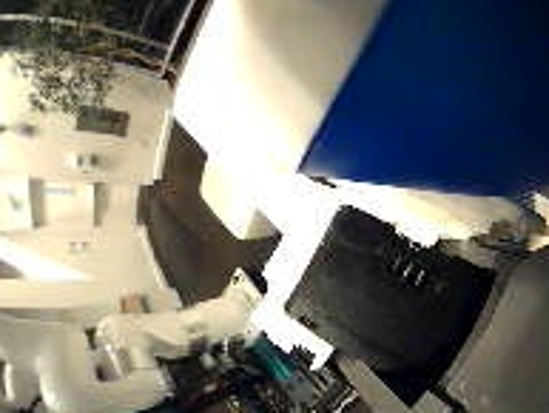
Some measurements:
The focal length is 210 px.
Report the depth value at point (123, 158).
260.5 centimetres
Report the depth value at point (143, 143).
270.8 centimetres
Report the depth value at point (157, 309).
234.4 centimetres
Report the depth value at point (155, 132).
274.4 centimetres
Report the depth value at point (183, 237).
249.7 centimetres
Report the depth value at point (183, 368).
49.1 centimetres
